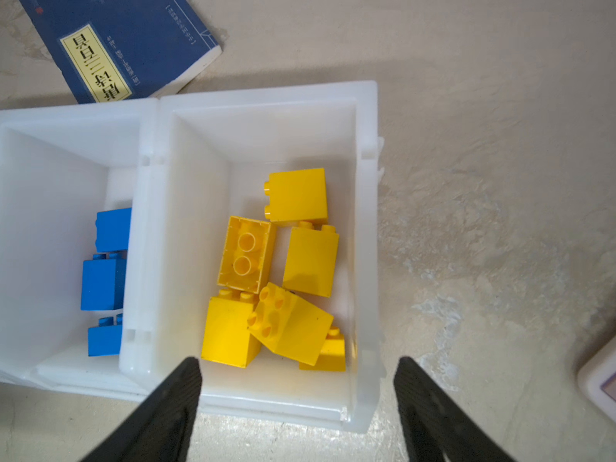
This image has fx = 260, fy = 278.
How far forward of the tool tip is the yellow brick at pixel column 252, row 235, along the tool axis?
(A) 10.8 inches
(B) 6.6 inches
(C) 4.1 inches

C

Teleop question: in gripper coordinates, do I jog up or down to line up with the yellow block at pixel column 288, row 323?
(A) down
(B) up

A

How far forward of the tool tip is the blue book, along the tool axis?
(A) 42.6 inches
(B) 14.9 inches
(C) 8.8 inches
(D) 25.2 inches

C

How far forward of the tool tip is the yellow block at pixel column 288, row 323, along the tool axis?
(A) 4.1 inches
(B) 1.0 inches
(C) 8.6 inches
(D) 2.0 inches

D

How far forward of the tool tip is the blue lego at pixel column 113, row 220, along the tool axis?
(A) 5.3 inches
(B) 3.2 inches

A

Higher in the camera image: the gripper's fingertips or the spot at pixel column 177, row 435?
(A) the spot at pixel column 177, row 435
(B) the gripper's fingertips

B

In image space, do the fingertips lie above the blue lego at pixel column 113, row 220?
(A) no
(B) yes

A

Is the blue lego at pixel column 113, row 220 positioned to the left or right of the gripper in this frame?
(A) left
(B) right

A

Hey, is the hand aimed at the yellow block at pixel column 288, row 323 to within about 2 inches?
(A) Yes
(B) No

A

